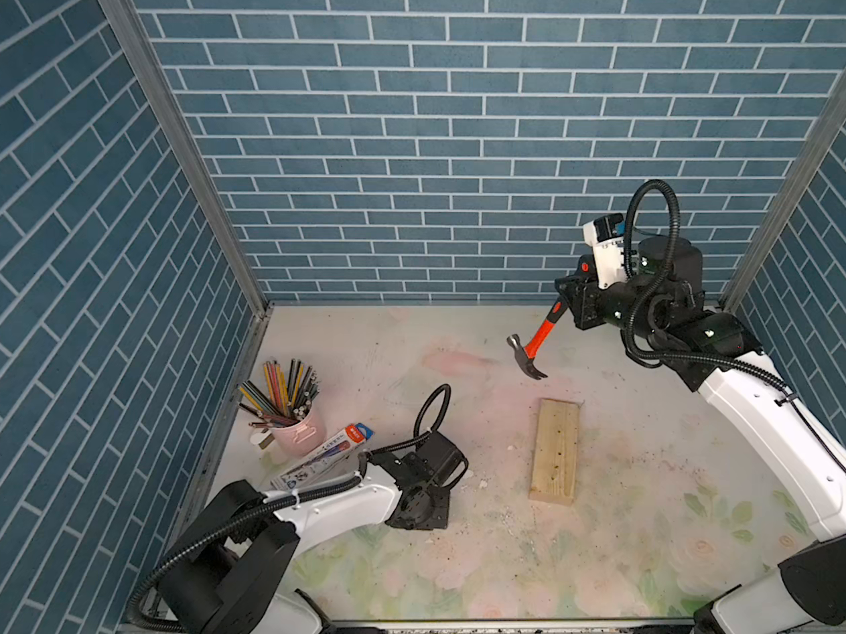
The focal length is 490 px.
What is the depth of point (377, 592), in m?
0.814
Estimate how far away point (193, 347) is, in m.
0.986
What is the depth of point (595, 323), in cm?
67.1
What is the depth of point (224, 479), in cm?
94.7
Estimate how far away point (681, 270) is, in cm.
52.0
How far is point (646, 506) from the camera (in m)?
0.912
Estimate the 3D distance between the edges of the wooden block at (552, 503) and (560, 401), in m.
0.207
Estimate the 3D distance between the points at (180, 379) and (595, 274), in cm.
79.3
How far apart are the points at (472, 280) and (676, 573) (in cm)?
75.9
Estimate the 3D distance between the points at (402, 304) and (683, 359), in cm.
85.3
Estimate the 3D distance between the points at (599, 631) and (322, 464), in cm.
56.4
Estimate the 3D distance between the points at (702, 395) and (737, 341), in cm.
6.9
